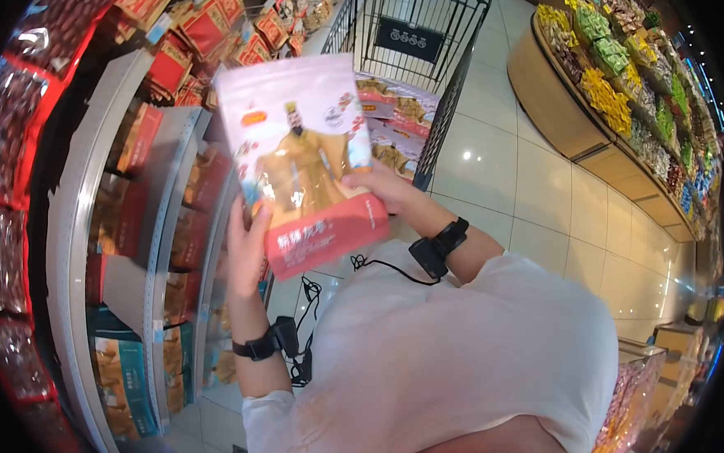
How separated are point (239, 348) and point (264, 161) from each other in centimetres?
28.7

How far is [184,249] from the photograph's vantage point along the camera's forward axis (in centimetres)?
76.4

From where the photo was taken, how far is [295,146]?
35.2cm

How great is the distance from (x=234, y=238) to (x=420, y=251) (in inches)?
11.22

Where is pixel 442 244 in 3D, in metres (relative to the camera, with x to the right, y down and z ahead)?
(0.128, 0.029, 0.391)

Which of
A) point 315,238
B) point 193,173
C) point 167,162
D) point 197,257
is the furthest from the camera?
point 197,257

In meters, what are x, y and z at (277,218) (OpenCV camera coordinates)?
(-0.123, -0.012, 0.359)

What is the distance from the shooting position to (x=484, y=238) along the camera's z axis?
0.382m

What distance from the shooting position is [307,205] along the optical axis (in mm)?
377

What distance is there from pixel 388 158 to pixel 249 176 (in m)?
0.701

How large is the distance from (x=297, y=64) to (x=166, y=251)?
61.9 cm

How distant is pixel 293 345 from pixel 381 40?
1.181 m

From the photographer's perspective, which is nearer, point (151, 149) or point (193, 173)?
point (151, 149)

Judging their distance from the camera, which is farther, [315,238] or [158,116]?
[158,116]

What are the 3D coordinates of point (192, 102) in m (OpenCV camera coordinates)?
(-0.728, -0.533, 0.816)

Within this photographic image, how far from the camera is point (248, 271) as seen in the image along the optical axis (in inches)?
13.01

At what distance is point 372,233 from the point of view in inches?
17.57

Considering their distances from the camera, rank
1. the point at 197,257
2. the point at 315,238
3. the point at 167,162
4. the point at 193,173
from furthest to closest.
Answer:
1. the point at 197,257
2. the point at 193,173
3. the point at 167,162
4. the point at 315,238

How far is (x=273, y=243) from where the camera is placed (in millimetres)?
364

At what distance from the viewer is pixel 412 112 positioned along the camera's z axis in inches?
40.73

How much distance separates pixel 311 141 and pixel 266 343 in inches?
12.52

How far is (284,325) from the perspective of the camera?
360 mm

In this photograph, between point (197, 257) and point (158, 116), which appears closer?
point (158, 116)
